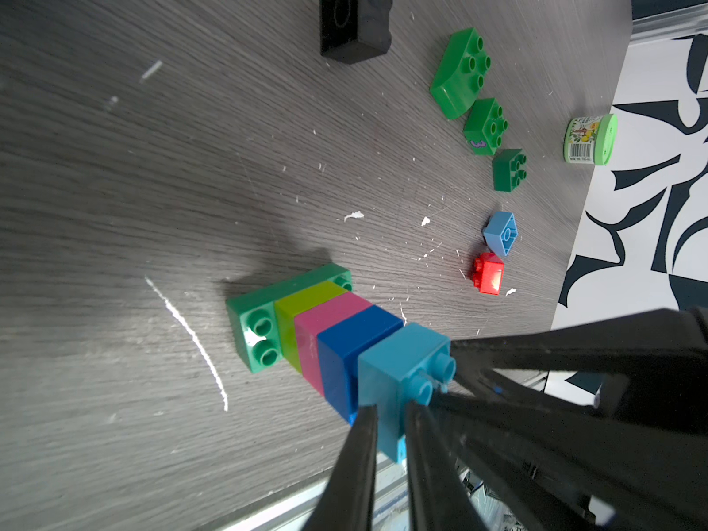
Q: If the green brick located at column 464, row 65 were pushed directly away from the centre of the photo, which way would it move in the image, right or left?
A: right
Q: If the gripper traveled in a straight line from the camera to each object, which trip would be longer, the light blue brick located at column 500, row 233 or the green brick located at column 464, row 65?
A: the light blue brick
